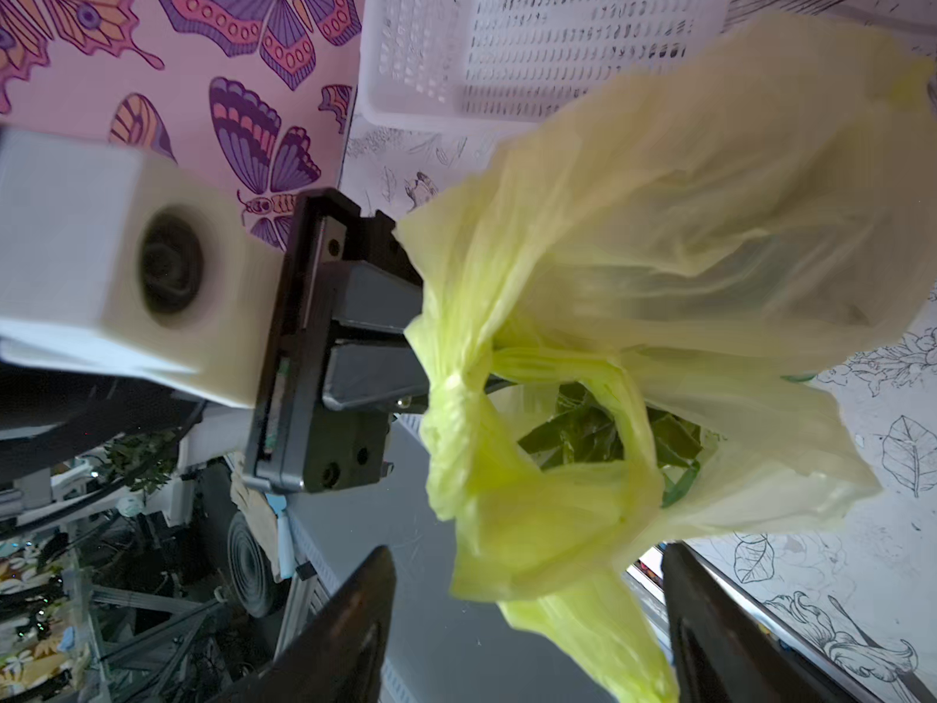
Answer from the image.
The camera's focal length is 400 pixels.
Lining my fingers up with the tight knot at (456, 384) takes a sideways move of 1.7 centimeters to the left.
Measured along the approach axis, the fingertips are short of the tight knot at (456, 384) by 1.4 centimeters.
